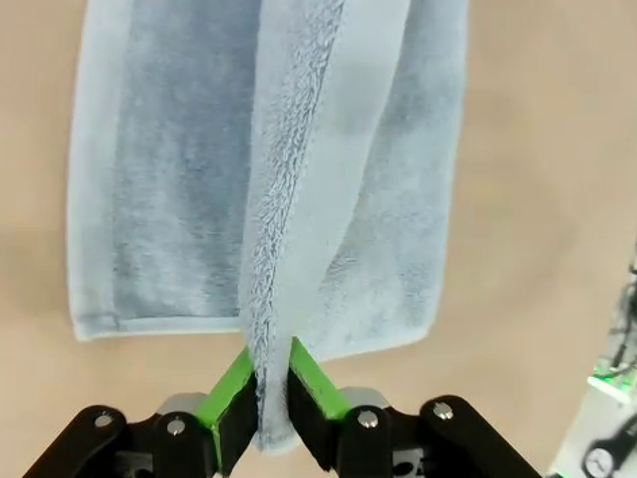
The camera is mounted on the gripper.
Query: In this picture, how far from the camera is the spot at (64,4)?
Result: roughly 15.4 centimetres
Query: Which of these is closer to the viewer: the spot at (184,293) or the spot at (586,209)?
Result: the spot at (184,293)
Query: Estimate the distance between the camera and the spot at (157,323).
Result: roughly 20.3 centimetres
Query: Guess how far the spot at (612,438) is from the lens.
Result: roughly 48.6 centimetres
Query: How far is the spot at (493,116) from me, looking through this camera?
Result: roughly 25.1 centimetres
